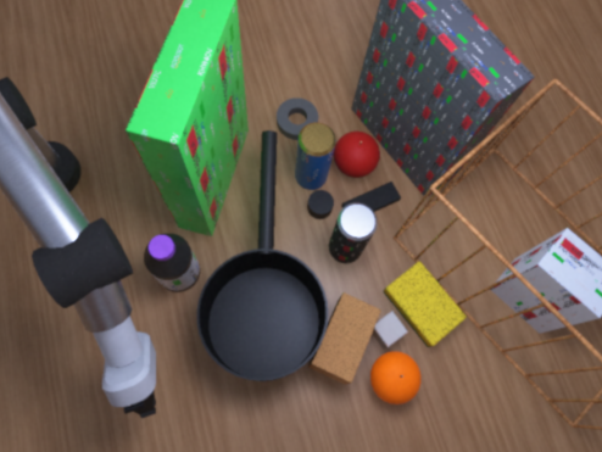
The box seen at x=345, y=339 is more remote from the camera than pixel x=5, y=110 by 17.6 cm.
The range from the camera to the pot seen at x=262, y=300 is 79.1 cm.
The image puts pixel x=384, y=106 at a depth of 79.7 cm.
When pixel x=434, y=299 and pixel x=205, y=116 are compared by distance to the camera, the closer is pixel x=205, y=116.
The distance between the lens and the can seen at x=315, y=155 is 72.8 cm.
